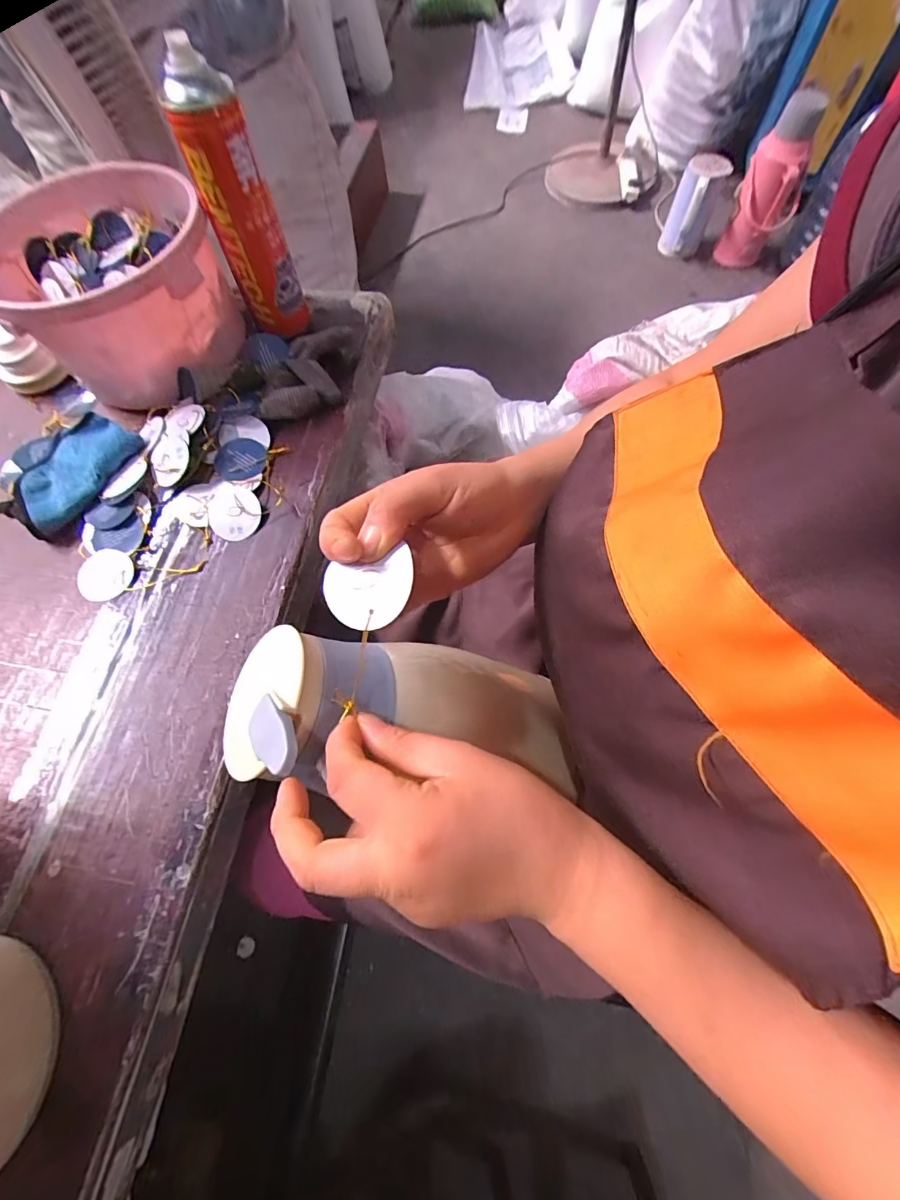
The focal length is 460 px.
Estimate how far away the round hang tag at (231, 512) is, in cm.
44.7
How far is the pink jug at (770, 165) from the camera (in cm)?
120.7
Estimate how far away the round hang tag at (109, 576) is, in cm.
42.9
